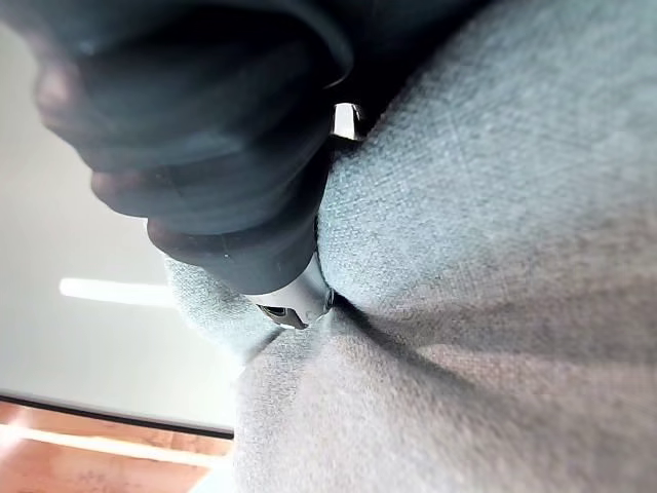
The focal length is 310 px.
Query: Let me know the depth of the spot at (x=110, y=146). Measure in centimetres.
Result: 5.0 cm
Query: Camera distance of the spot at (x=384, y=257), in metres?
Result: 0.069 m
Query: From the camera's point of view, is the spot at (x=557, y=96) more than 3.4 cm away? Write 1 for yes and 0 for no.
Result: 1
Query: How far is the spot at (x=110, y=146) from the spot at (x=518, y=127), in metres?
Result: 0.067 m
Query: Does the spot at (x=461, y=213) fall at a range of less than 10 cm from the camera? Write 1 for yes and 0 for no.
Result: 1
